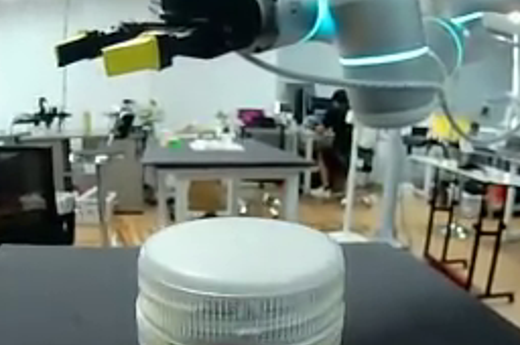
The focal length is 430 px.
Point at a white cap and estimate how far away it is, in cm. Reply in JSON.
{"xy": [238, 293], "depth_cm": 7.8}
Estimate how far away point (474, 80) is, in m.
4.422
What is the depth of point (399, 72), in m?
0.403
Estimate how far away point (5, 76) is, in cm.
426.3
